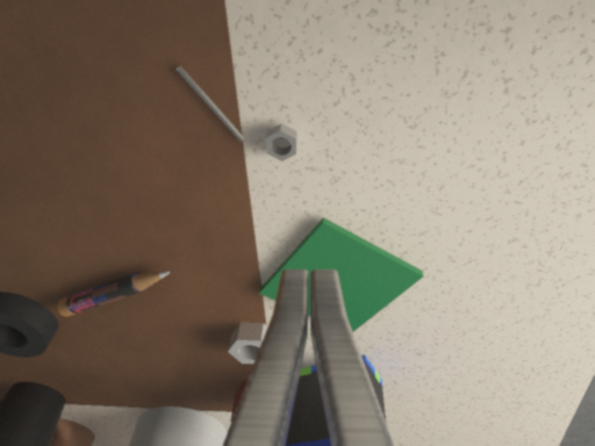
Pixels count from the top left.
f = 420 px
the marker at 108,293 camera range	0.301 m
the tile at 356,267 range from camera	0.279 m
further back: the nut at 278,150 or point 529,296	Point 529,296
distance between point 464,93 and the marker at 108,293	0.263 m
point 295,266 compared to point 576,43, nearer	Point 576,43
